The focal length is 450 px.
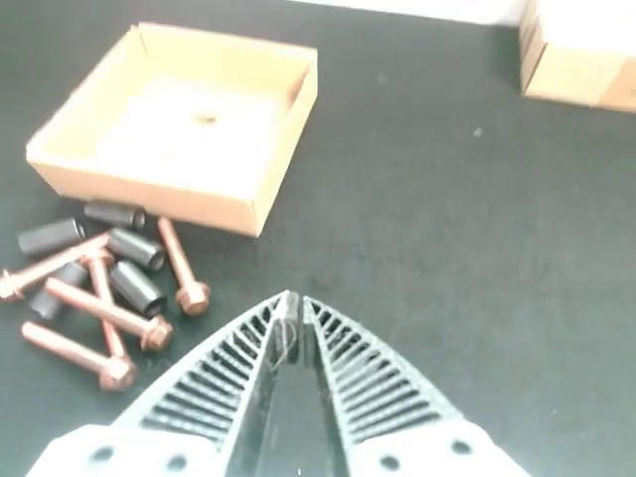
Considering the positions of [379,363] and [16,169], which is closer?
[379,363]

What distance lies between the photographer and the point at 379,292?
0.284 metres

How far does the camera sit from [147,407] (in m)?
0.085

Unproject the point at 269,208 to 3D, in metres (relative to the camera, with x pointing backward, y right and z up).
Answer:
(-0.316, -0.042, 0.022)

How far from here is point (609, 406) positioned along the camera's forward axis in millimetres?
250

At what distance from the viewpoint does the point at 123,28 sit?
16.80 inches

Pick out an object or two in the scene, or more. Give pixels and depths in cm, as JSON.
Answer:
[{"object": "box", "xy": [280, 164], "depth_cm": 32.2}]

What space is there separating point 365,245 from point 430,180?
0.257 feet

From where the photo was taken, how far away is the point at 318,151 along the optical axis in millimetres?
349

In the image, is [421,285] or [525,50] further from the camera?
[525,50]

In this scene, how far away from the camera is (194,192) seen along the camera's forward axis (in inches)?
11.13

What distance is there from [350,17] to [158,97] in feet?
0.678

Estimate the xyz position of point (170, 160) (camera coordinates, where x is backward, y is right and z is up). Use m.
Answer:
(-0.338, -0.119, 0.059)

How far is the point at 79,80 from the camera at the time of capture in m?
0.384

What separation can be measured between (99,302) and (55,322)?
1.35 inches

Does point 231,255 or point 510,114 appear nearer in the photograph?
point 231,255

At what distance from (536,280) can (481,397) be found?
0.089 m

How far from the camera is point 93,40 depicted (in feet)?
1.363
